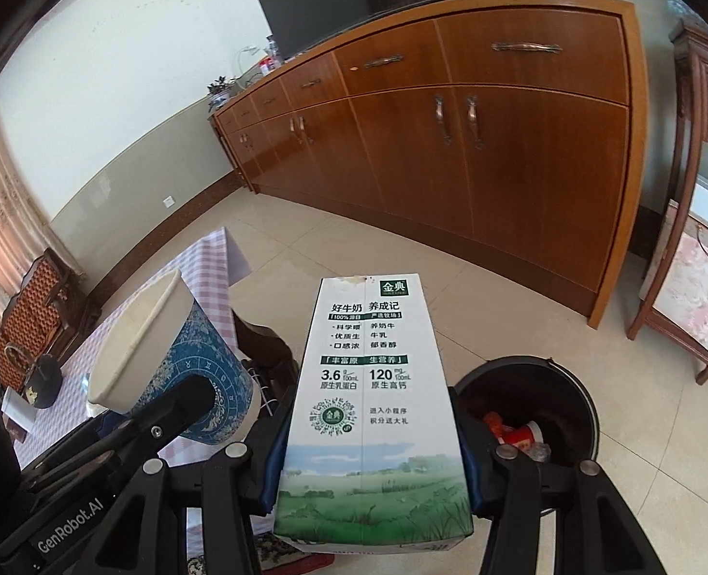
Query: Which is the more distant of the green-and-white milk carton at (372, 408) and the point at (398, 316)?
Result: point at (398, 316)
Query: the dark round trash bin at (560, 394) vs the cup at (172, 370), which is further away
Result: dark round trash bin
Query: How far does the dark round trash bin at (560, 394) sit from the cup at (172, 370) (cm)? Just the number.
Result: 48.2
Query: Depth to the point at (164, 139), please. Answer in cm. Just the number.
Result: 192.9
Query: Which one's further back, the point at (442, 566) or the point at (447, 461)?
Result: point at (442, 566)
